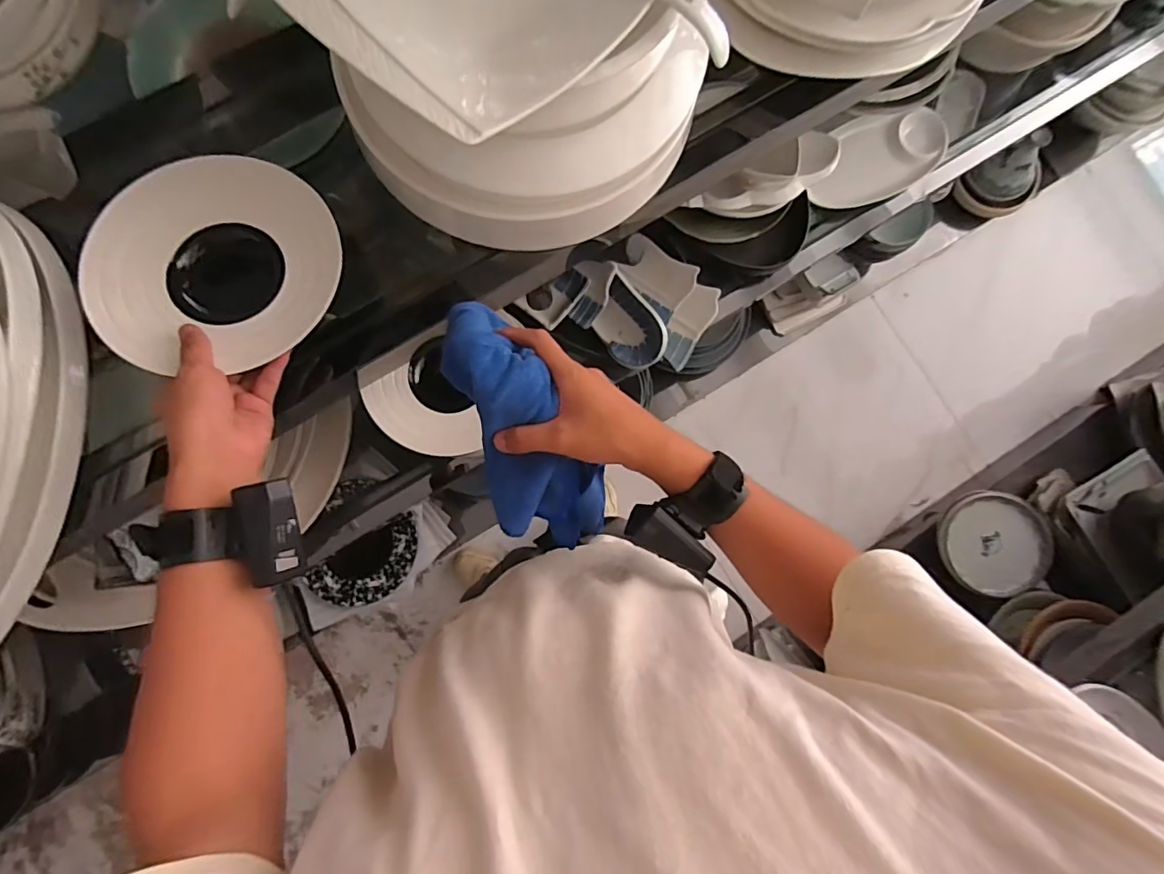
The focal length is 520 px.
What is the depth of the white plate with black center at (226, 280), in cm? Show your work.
Edges: (77, 265), (342, 265)
Actual size ≈ 21.8 cm
Apparent size = 342 - 77 = 265 px
Distance = focal length × actual size / apparent size = 520 × 21.8 / 265 = 42.8 cm
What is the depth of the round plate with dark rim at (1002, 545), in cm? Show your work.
Edges: (937, 545), (1053, 545)
Actual size ≈ 27.8 cm
Apparent size = 1053 - 937 = 116 px
Distance = focal length × actual size / apparent size = 520 × 27.8 / 116 = 124.6 cm
